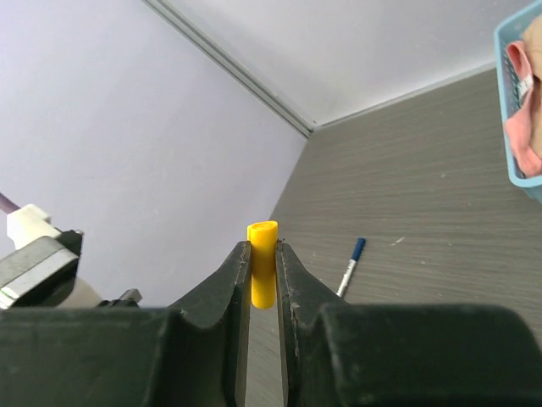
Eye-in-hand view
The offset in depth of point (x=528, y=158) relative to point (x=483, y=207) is -9.3cm.
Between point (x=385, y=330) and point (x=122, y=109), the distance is 84.7cm.
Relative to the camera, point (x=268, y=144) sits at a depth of 96.2cm.
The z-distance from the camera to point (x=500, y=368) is 3.0cm.
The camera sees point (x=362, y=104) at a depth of 82.0cm.
